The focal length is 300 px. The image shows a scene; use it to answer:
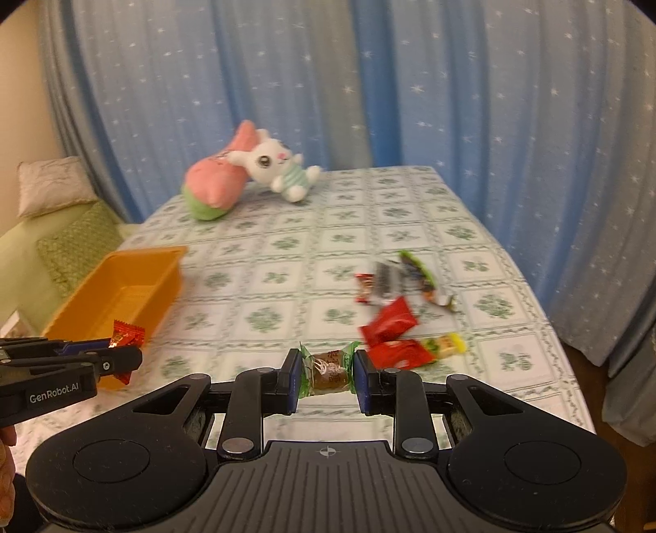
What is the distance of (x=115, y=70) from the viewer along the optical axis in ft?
2.741

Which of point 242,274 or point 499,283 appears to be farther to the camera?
point 242,274

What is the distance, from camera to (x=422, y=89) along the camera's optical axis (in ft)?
2.214

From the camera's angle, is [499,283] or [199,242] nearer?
[499,283]

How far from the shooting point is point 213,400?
8.4cm

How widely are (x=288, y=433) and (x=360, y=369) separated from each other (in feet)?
0.659

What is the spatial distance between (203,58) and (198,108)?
0.189 meters

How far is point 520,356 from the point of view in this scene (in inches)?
11.45

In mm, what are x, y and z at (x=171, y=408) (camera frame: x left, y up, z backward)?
(45, -36, -75)

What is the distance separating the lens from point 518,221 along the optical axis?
2.654ft

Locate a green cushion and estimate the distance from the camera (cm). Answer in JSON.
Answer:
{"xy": [74, 246], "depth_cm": 99.5}

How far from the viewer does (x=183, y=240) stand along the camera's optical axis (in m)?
0.611

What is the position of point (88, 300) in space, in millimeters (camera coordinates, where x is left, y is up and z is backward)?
(427, -29, -428)

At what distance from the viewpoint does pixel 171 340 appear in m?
0.389

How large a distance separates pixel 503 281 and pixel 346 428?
29.7 centimetres

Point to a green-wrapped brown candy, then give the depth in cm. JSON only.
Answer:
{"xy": [328, 371], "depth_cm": 13.0}

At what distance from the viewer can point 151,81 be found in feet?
2.727

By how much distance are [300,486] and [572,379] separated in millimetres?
350

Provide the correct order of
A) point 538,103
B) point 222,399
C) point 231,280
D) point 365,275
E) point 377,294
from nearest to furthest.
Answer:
point 222,399, point 377,294, point 365,275, point 231,280, point 538,103

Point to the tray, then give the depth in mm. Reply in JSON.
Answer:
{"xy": [164, 287], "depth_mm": 413}
